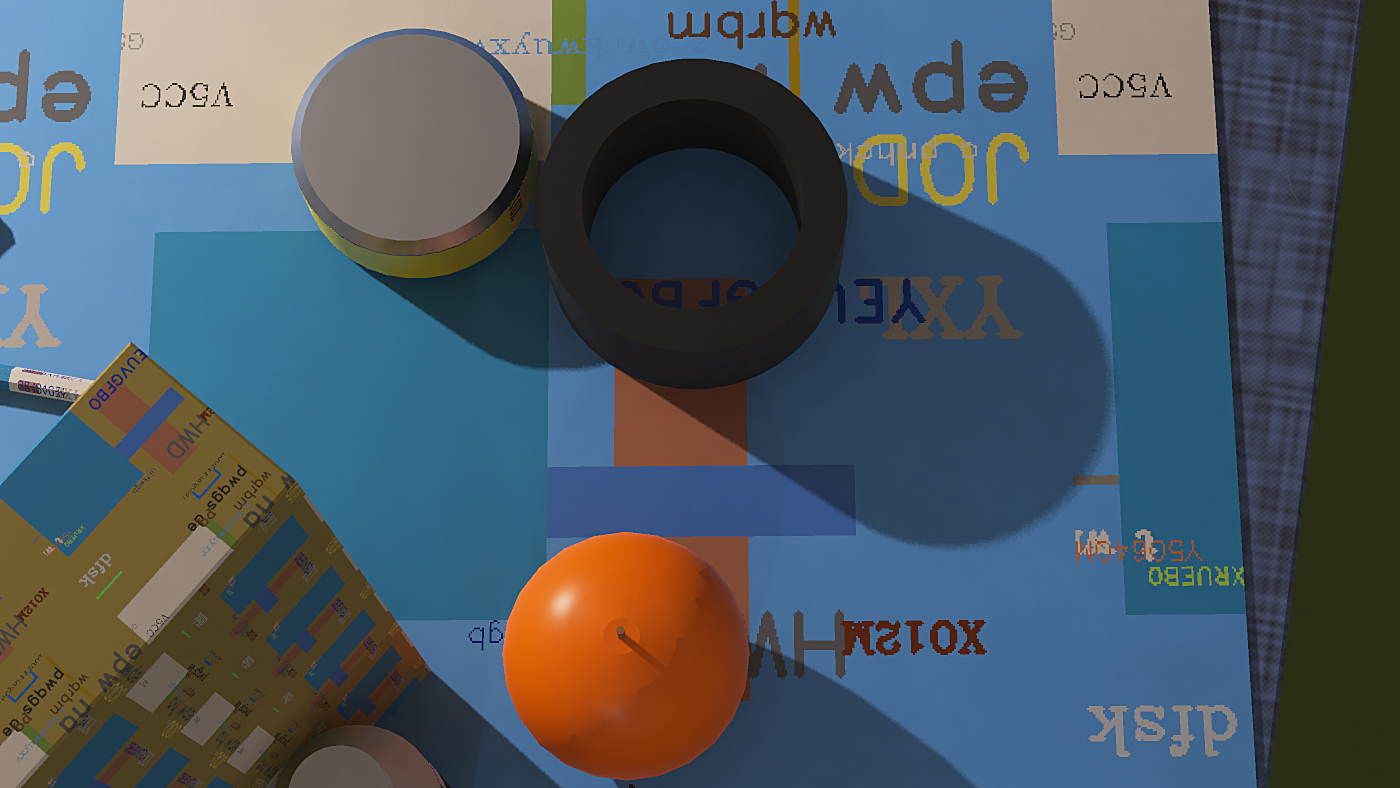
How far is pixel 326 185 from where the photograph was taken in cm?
90.4

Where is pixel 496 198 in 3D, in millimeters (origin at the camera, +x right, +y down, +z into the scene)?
(-71, -68, 902)

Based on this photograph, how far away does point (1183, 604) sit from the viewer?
89.6cm

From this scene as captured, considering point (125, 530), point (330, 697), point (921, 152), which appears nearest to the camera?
point (125, 530)

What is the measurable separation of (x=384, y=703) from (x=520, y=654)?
0.199ft

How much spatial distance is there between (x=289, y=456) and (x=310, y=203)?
8.9 centimetres

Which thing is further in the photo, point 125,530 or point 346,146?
point 346,146

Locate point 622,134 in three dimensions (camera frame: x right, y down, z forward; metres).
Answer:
(-0.027, -0.090, 0.904)

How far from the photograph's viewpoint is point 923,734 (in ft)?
2.91

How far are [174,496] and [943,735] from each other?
1.155ft

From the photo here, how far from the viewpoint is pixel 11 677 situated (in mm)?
606

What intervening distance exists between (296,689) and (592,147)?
0.23 m

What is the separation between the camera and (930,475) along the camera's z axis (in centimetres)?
90.9

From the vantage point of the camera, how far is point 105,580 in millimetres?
612

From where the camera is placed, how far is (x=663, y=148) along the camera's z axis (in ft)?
3.08

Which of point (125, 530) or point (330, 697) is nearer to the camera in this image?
point (125, 530)

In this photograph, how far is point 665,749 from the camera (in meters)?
0.83
